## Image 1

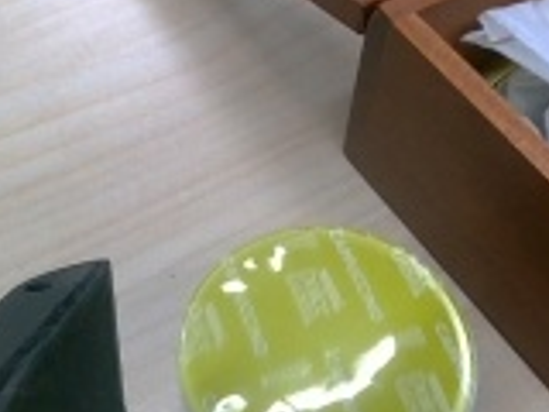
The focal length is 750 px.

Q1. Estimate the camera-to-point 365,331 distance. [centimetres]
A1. Depth: 13.2 centimetres.

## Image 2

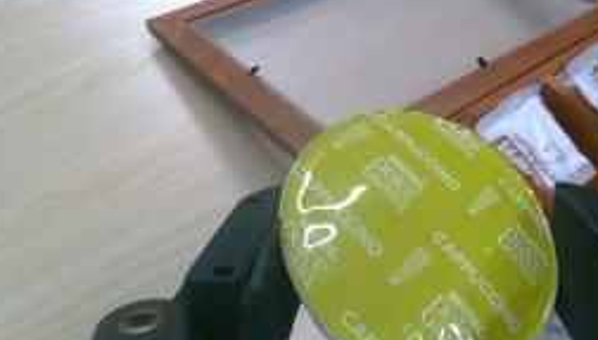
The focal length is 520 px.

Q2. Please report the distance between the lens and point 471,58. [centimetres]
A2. Depth: 33.3 centimetres.

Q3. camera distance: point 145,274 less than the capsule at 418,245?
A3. nope

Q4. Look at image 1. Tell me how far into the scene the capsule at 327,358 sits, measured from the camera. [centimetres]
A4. It's roughly 12.9 centimetres from the lens.

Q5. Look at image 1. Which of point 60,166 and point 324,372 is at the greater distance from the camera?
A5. It's point 60,166.

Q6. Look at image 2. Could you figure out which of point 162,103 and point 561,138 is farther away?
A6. Looks like point 162,103.

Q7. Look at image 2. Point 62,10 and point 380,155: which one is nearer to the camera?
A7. point 380,155

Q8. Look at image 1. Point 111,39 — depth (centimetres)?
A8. Its depth is about 22.1 centimetres.

